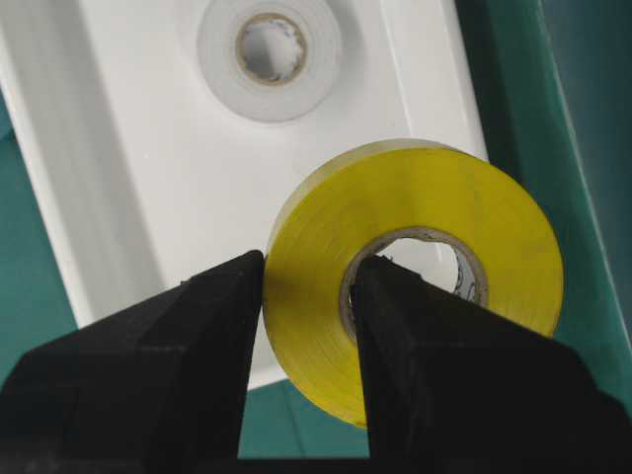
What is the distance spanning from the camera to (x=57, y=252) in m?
0.306

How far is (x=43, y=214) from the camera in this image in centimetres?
30.3

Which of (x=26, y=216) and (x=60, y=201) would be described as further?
(x=26, y=216)

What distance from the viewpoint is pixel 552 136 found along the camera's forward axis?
38.0 centimetres

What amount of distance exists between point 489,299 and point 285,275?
0.157 ft

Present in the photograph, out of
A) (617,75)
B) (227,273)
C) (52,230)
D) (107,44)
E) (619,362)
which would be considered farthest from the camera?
(619,362)

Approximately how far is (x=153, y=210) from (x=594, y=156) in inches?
10.17

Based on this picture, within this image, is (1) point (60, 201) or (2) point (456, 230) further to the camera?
(1) point (60, 201)

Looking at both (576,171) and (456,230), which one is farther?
(576,171)

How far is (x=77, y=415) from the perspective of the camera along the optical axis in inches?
3.08

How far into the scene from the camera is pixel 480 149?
0.329 meters

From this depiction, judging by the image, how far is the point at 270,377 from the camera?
326mm

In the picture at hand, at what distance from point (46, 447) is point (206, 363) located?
0.033m

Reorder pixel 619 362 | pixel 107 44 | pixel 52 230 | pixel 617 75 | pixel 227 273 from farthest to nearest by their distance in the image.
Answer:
pixel 619 362 → pixel 617 75 → pixel 107 44 → pixel 52 230 → pixel 227 273

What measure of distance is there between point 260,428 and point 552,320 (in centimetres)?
25.9

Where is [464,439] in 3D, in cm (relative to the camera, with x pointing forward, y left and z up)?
(7.7, -1.8, -2.3)

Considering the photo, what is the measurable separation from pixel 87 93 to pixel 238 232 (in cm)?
10.8

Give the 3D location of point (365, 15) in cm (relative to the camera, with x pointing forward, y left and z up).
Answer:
(35.3, -3.0, 12.7)

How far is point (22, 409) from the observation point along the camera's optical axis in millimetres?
79

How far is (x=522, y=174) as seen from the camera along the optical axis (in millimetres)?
382

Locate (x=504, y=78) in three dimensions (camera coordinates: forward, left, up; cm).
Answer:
(37.2, -11.2, 9.7)

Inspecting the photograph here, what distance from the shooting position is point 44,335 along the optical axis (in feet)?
1.149

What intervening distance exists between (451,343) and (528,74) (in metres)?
0.322
